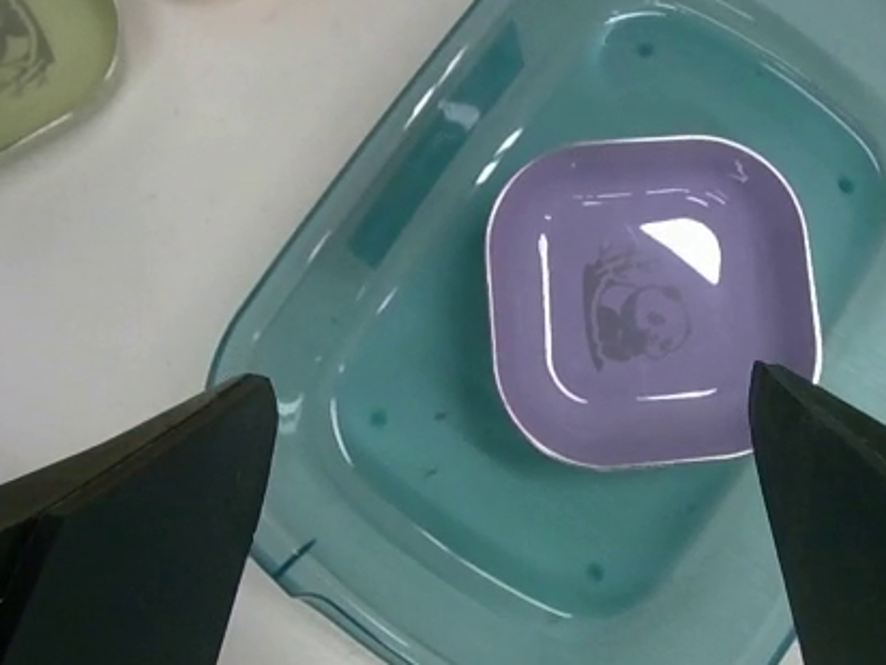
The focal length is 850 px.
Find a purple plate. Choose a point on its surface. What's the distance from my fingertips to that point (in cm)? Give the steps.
Where the fingertips would meet: at (510, 390), depth ≈ 14.9 cm
Purple plate: at (648, 258), depth ≈ 40.0 cm
Ahead = object depth - fingertip depth = 40.0 - 14.9 = 25.1 cm
Right of the fingertips ≈ 5.6 cm
Down from the fingertips ≈ -3.0 cm
Distance = sqrt(ahead^2 + right^2 + down^2) = sqrt(25.1^2 + 5.6^2 + (-3.0)^2) = 25.9 cm
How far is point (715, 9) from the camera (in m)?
0.440
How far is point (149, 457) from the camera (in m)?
0.102
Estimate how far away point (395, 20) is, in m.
0.443
